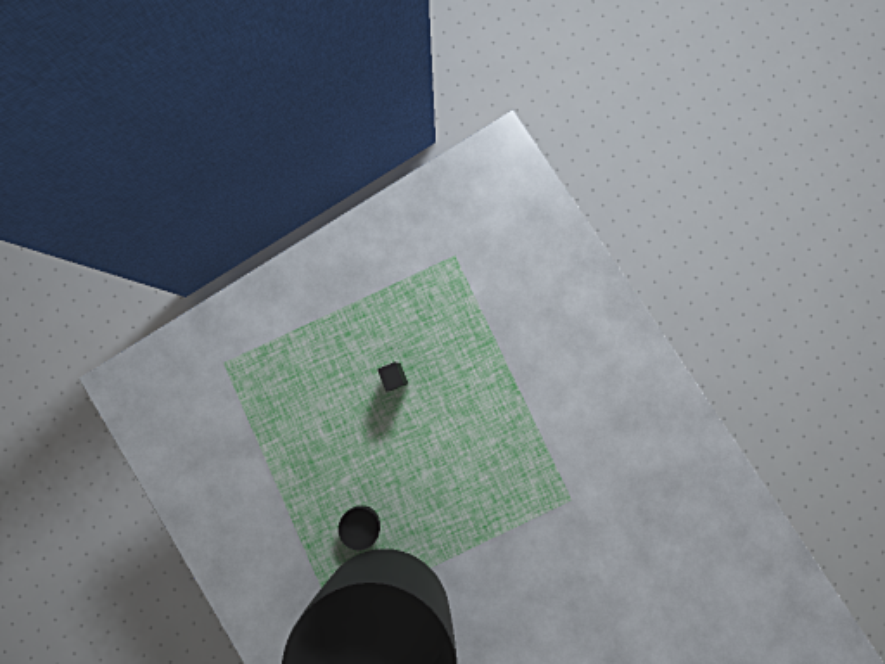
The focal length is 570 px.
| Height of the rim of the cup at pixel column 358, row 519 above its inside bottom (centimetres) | 3.6 |
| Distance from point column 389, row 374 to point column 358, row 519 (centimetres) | 22.9 |
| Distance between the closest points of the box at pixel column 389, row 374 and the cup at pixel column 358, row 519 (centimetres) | 16.3 |
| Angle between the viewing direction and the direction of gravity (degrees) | 5 |
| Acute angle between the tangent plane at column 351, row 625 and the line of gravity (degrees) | 90 |
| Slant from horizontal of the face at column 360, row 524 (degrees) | 1 |
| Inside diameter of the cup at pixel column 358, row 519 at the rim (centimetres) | 5.5 |
